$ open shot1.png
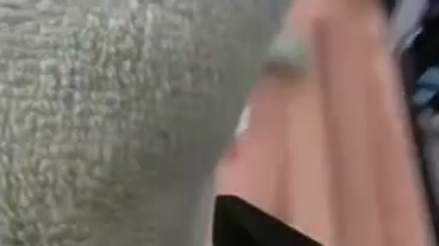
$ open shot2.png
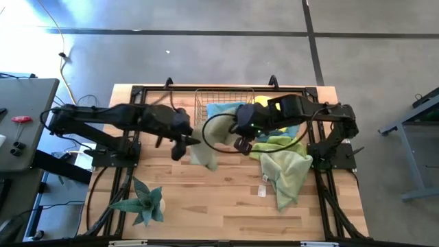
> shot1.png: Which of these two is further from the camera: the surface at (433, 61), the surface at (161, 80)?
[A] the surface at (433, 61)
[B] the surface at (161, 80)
[A] the surface at (433, 61)
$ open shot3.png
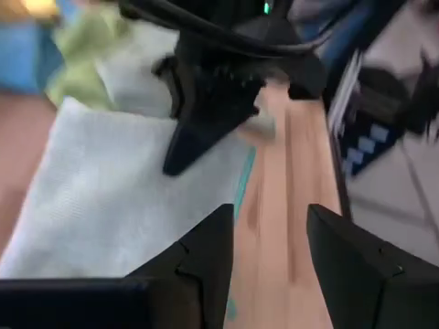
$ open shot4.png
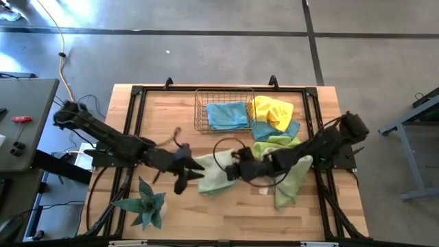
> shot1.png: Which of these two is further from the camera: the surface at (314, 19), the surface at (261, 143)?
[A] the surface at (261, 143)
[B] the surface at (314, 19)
[B] the surface at (314, 19)
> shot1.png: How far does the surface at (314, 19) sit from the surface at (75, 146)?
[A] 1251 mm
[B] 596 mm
[B] 596 mm
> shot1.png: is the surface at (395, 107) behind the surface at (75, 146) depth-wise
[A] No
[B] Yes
[B] Yes
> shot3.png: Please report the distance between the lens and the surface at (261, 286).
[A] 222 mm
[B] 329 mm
[B] 329 mm
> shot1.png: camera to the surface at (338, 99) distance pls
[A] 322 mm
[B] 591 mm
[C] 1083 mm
[B] 591 mm
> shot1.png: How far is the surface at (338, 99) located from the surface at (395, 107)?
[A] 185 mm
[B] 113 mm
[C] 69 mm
[C] 69 mm
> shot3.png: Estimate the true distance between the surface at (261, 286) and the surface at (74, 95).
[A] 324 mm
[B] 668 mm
[A] 324 mm
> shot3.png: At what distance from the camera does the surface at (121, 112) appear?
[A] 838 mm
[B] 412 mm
[B] 412 mm
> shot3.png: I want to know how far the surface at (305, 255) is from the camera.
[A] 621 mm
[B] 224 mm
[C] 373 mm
[C] 373 mm
